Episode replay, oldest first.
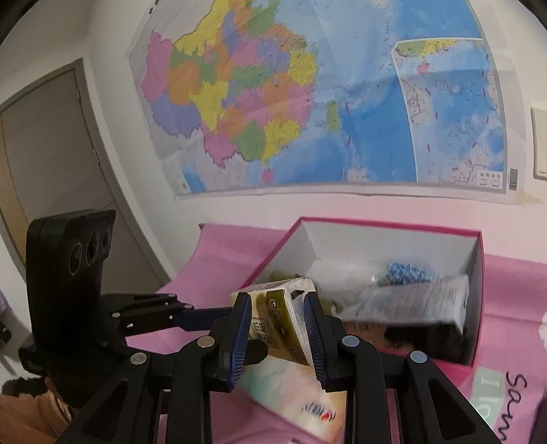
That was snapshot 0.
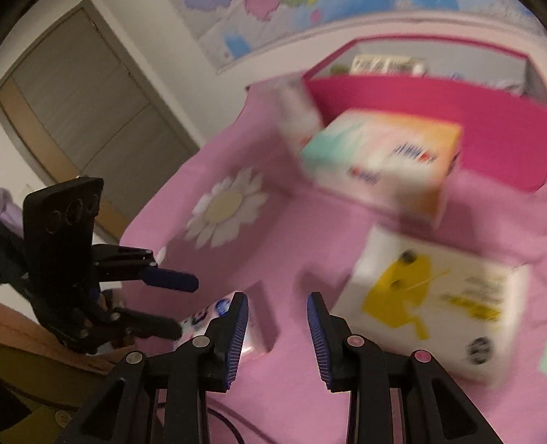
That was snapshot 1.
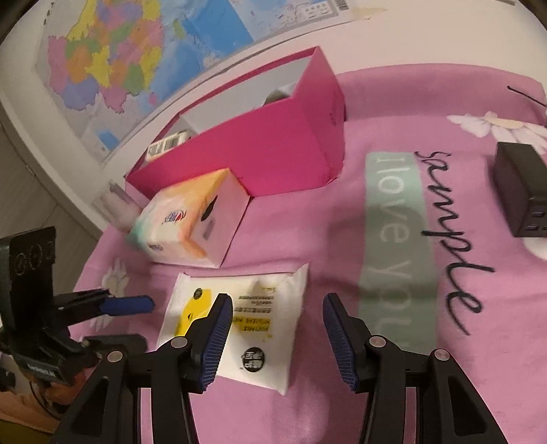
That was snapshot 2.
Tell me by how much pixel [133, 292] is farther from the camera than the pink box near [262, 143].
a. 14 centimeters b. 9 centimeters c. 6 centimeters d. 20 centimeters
c
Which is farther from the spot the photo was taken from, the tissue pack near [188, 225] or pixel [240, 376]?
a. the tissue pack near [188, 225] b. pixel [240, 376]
a
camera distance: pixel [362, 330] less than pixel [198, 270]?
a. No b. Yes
b
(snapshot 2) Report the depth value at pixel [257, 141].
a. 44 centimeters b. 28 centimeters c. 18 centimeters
c
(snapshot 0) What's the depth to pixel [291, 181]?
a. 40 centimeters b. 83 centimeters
a
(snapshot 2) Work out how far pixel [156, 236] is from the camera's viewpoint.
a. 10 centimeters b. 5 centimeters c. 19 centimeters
c
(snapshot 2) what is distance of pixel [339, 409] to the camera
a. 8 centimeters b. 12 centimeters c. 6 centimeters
a
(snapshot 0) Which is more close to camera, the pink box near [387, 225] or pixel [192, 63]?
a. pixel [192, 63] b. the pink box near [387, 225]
b
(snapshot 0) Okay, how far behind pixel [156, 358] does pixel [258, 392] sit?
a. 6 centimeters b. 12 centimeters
b
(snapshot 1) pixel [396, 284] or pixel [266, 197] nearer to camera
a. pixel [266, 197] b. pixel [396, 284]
b
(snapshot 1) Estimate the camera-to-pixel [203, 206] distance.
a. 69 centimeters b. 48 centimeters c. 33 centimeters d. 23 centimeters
c
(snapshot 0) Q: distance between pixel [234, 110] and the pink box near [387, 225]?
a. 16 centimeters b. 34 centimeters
b
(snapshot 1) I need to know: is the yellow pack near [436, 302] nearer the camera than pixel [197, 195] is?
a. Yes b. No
a
